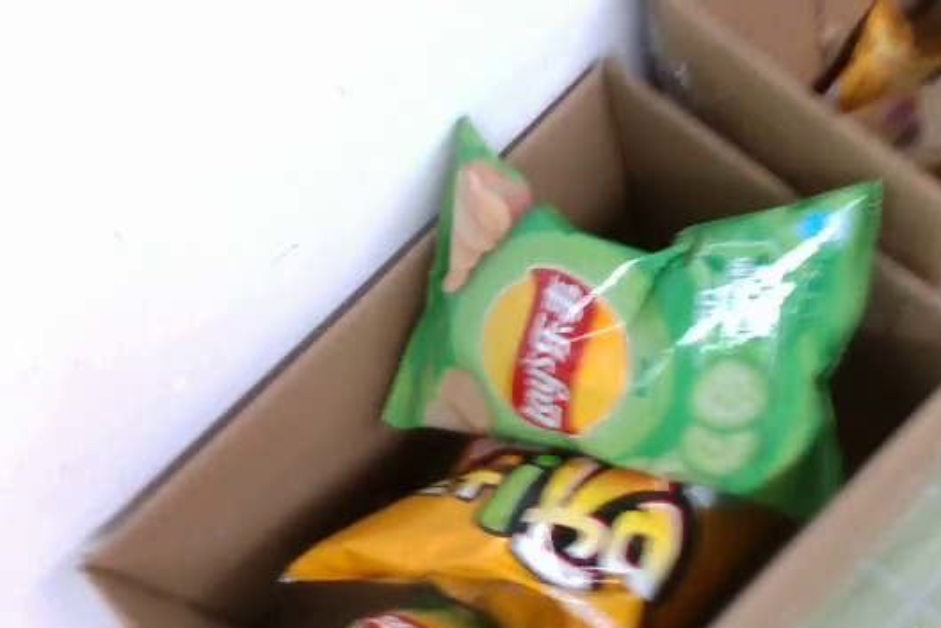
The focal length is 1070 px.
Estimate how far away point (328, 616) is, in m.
0.57
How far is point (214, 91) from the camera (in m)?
0.35
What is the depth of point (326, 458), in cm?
50.9
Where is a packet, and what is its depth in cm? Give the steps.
Position in the image: (678, 363)
Edges: (428, 287), (841, 350)
Size in the image = √((841 - 428)² + (350 - 287)²) = 418 px
Physical size ≈ 17.1 cm
Depth = focal length · physical size / size in the image = 1070 · 17.1 / 418 = 43.8 cm
